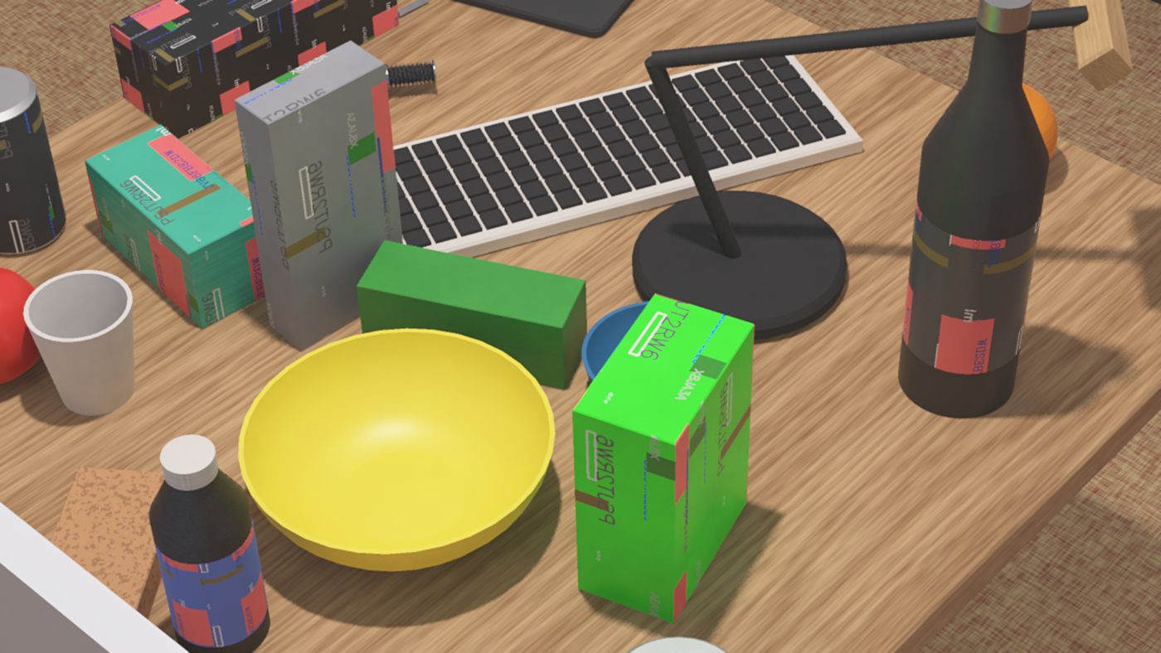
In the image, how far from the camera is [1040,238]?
1.537m

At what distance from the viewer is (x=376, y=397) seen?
4.599 feet

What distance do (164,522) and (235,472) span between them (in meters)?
0.181

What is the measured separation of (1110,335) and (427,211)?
480 millimetres

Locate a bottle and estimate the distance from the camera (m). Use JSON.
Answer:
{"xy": [975, 229], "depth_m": 1.299}

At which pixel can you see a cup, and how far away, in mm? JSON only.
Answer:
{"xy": [89, 360], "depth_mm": 1383}

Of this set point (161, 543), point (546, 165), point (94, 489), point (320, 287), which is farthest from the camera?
point (546, 165)

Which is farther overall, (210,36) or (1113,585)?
(1113,585)

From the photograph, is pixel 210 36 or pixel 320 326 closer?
pixel 320 326

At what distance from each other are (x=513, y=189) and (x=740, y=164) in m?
0.167

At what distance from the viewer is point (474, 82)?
5.541 feet

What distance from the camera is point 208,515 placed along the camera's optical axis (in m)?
1.198

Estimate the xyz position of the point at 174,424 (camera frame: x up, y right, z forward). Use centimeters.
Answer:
(-6.4, -26.4, 141.7)

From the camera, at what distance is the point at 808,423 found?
4.609ft

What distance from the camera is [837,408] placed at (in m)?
1.414

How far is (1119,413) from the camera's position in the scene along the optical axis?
140.6 centimetres

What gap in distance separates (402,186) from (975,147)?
468 millimetres

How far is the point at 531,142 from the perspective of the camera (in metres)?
1.603

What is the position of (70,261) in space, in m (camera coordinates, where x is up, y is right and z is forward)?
(0.046, -0.361, 1.540)
